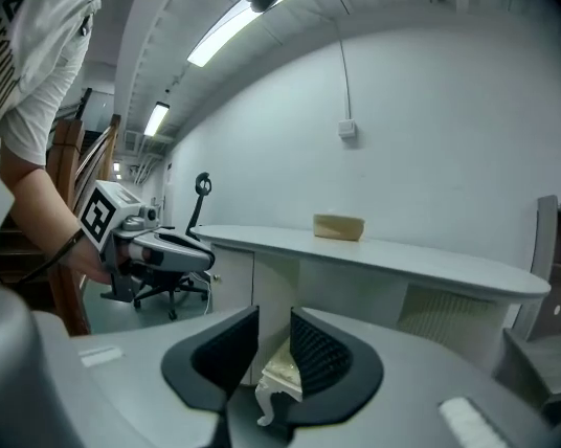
point (x=181, y=202) camera range: 228.4 cm
measured depth of the tan box located at (x=338, y=226): 58.2 cm
point (x=134, y=211) depth value: 18.9 cm
point (x=287, y=158) depth: 101.9 cm
point (x=161, y=256) camera depth: 16.1 cm
farther one between point (x=229, y=141) and point (x=172, y=280): Point (x=229, y=141)
point (x=172, y=280) distance from the tan box located at (x=338, y=226): 54.6 cm
